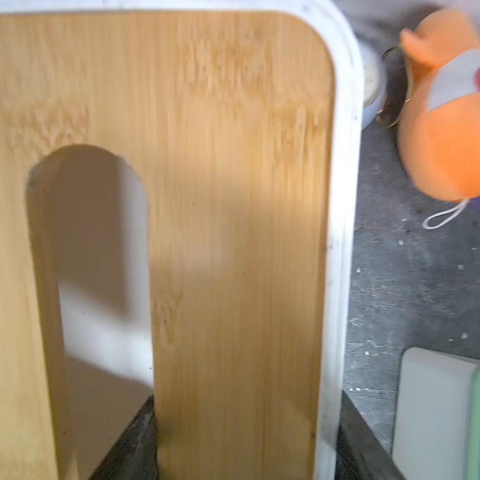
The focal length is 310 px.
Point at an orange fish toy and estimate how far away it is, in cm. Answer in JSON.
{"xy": [462, 120], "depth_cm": 25.3}
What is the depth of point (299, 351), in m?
0.078
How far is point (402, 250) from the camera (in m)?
0.334
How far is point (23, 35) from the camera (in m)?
0.072
